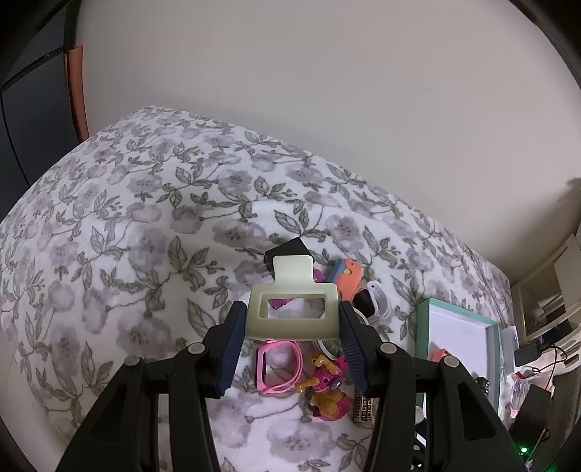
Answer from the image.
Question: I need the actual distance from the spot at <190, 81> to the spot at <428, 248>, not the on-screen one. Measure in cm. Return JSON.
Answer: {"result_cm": 73.4}

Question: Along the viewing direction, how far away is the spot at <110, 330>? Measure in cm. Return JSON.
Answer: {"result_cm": 18.9}

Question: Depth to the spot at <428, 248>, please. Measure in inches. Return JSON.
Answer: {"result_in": 15.2}

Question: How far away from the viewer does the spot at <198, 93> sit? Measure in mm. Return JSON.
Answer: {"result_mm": 471}

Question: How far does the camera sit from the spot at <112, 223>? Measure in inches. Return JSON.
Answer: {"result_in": 10.3}

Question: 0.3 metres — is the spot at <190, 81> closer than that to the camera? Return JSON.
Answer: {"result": false}

